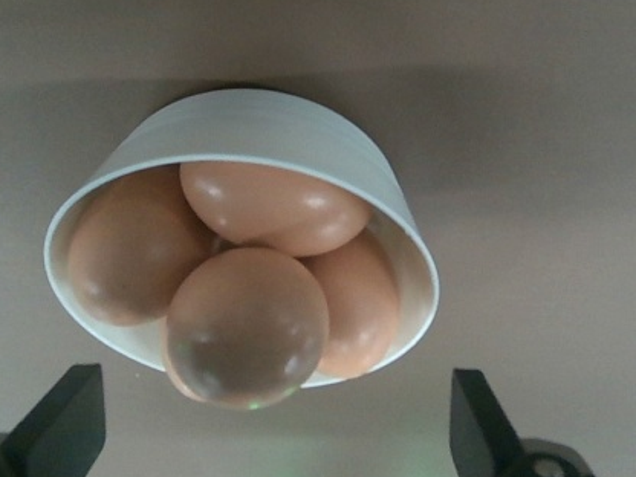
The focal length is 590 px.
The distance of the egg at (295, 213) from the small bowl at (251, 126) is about 3 centimeters.
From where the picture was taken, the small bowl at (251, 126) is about 16 centimeters away.
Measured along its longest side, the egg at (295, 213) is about 5 centimeters.
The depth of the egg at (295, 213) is 16 centimeters.
